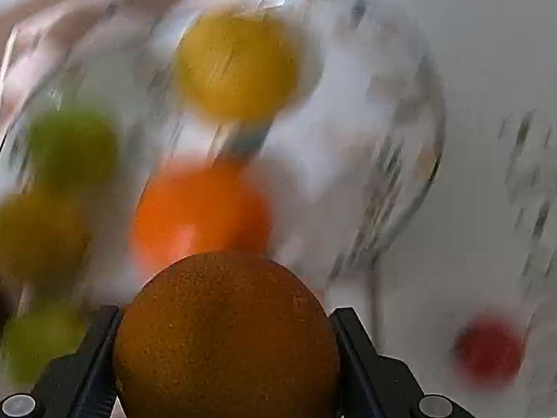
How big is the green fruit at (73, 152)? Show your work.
Actual span: about 4.6 cm
Edge pixels: (65, 105), (80, 189)
Apparent span = sqrt((80 - 65)^2 + (189 - 105)^2) = 85 px
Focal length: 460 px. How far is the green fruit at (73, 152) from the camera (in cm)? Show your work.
Distance = focal length * actual span / apparent span = 460 * 4.6 / 85 = 24.9 cm
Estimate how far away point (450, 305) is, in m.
0.189
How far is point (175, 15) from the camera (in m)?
0.298
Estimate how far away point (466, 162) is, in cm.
20.1
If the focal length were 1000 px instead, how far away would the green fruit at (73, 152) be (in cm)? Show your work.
Distance = focal length * actual span / apparent span = 1000 * 4.6 / 85 = 54.1 cm
